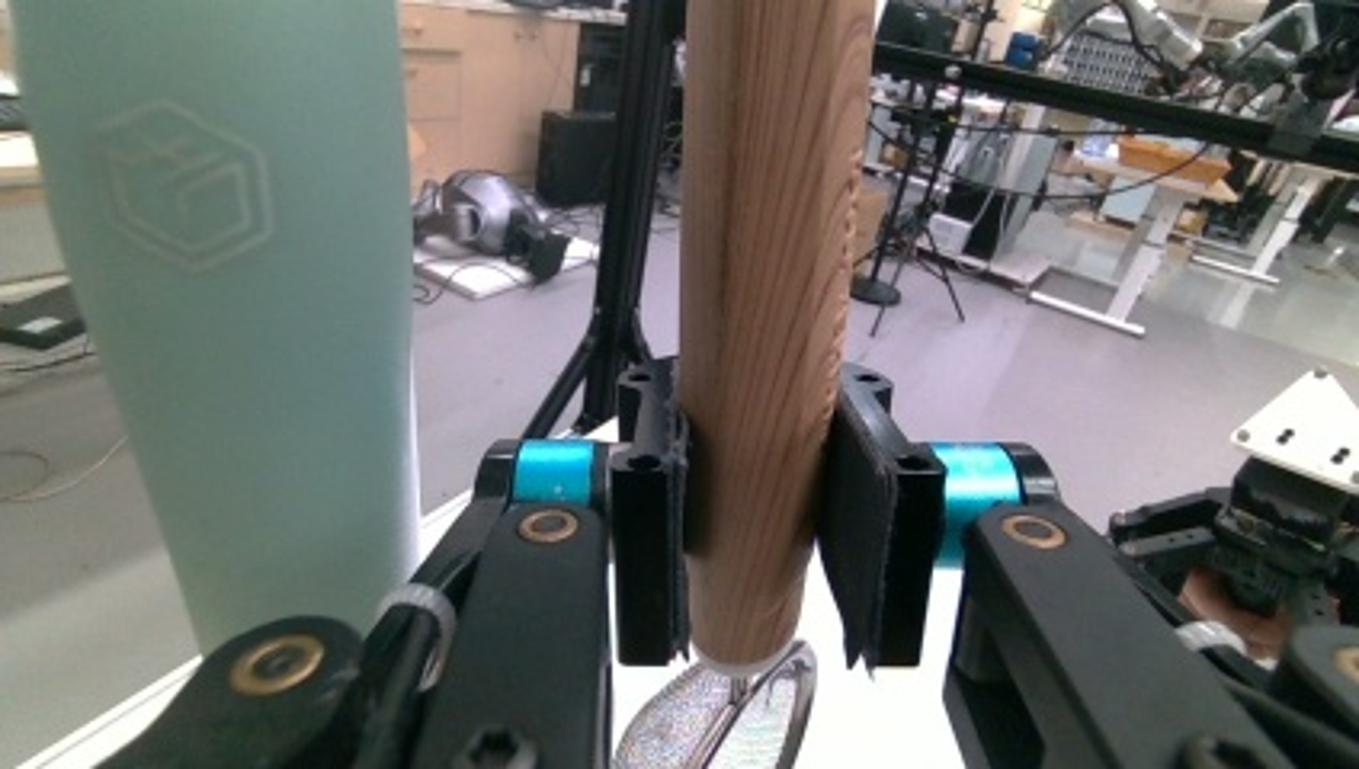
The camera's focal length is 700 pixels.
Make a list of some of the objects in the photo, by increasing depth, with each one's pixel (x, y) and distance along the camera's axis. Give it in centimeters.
1. black tripod: [613, 341]; 158.9 cm
2. wooden cabinet: [479, 84]; 292.2 cm
3. white desk: [1142, 254]; 311.6 cm
4. black tripod: [892, 229]; 313.6 cm
5. black speaker: [575, 148]; 320.3 cm
6. white desk: [1254, 261]; 439.6 cm

